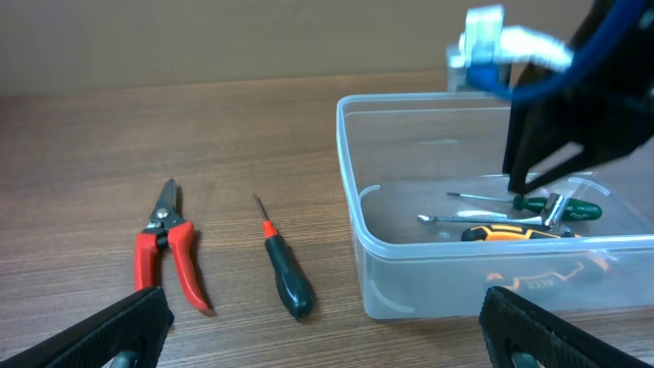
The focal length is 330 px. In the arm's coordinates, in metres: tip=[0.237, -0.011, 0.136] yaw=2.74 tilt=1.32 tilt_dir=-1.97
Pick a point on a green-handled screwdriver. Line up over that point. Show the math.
Green-handled screwdriver: pixel (582, 211)
Going straight down, the gripper lands: below the picture
Gap right in the picture ≈ 0.241 m
Gap up in the picture ≈ 0.171 m
Picture right, in the arm's axes = (cos(yaw), sin(yaw)) = (cos(2.74), sin(2.74)) = (-0.920, 0.391)
Picture up, in the arm's axes = (-sin(yaw), cos(yaw)) = (-0.391, -0.920)
Move = gap right × picture right + gap up × picture up = 0.241 × (-0.920, 0.391) + 0.171 × (-0.391, -0.920) = (-0.289, -0.063) m
New position = tip + move = (0.237, -0.011) + (-0.289, -0.063) = (-0.052, -0.074) m
Length of the move = √((-0.289)² + (-0.063)²) = 0.296 m
Lined up already (within 0.02 m)? 0.296 ≥ 0.02, so no
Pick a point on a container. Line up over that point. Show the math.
Container: pixel (421, 139)
Going straight down, the gripper lands: below the picture
Gap right in the picture ≈ 0.094 m
Gap up in the picture ≈ 0.236 m
Picture right, in the arm's axes = (cos(yaw), sin(yaw)) = (cos(2.74), sin(2.74)) = (-0.920, 0.391)
Picture up, in the arm's axes = (-sin(yaw), cos(yaw)) = (-0.391, -0.920)
Move = gap right × picture right + gap up × picture up = 0.094 × (-0.920, 0.391) + 0.236 × (-0.391, -0.920) = (-0.179, -0.180) m
New position = tip + move = (0.237, -0.011) + (-0.179, -0.180) = (0.058, -0.191) m
Length of the move = √((-0.179)² + (-0.180)²) = 0.254 m
Lined up already (within 0.02 m)? 0.254 ≥ 0.02, so no
